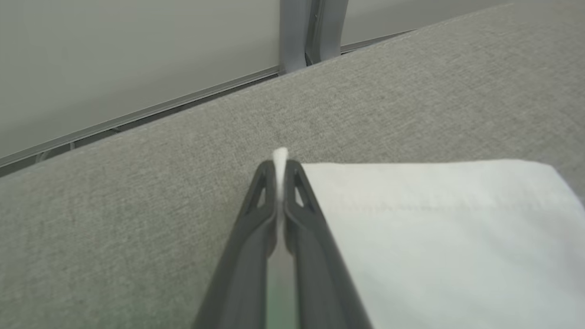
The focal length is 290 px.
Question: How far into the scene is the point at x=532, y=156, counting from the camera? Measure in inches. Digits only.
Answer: 4.7

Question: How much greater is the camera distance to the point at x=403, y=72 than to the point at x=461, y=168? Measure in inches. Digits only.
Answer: 1.2

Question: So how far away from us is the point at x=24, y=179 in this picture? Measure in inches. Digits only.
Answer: 4.8

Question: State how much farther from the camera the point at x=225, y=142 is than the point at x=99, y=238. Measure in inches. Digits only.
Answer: 0.8

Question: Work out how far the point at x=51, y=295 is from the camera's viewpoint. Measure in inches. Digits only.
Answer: 3.8

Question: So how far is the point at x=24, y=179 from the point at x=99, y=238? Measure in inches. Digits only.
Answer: 2.1

